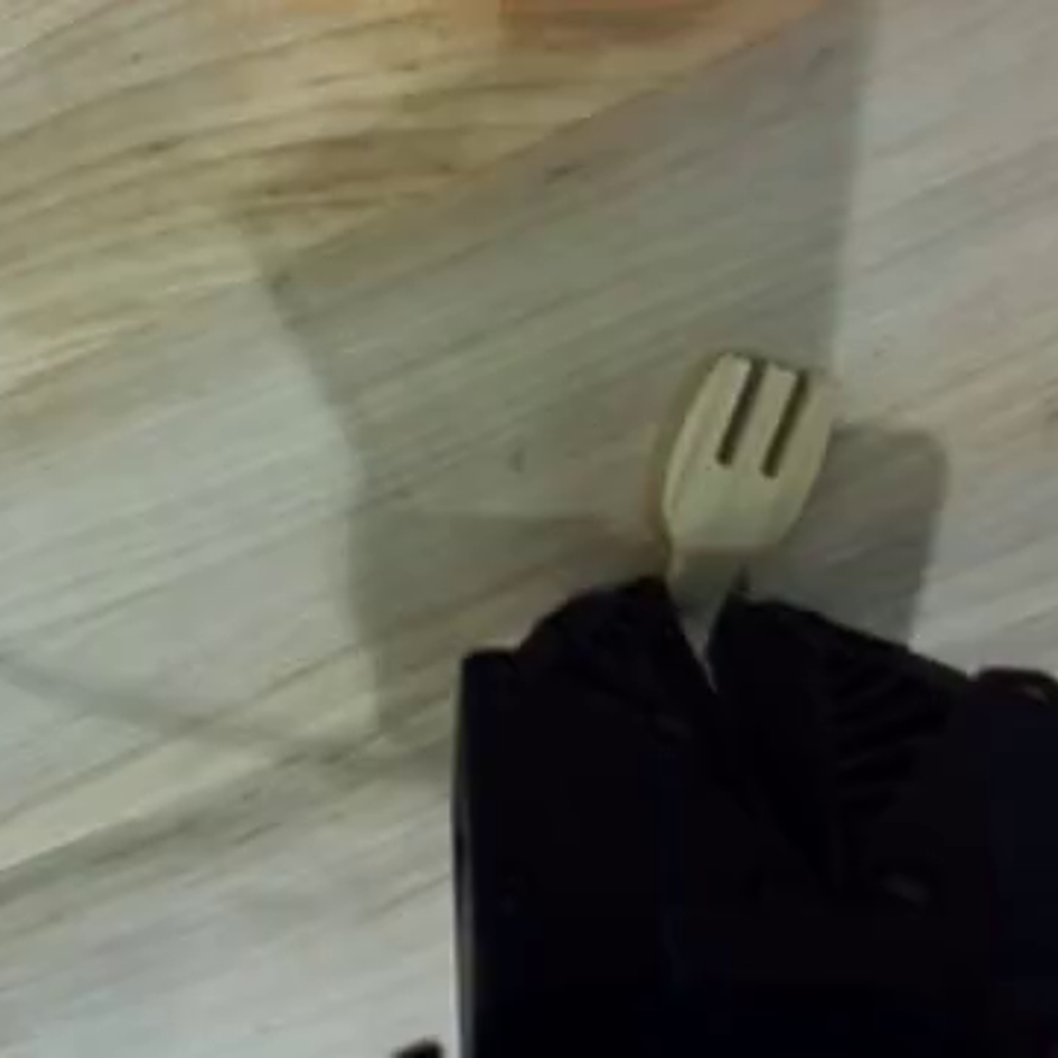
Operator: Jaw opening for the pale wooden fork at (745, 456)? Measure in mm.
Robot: approximately 27 mm
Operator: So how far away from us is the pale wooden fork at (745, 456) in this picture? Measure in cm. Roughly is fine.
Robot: approximately 20 cm
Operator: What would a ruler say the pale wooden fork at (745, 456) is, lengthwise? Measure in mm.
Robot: approximately 50 mm
